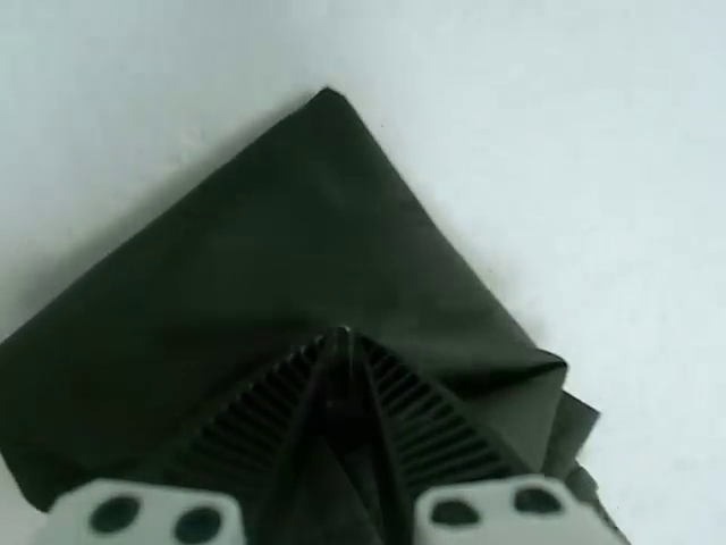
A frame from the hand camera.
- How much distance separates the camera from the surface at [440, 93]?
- Looks like 16.5 centimeters.
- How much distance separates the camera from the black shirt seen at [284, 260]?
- Looks like 14.9 centimeters.
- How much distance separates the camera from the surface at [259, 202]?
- Looks like 15.0 centimeters.
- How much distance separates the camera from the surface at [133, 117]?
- Looks like 15.6 centimeters.
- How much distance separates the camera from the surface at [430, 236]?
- Looks like 16.2 centimeters.
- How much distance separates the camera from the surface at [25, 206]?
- Looks like 15.3 centimeters.
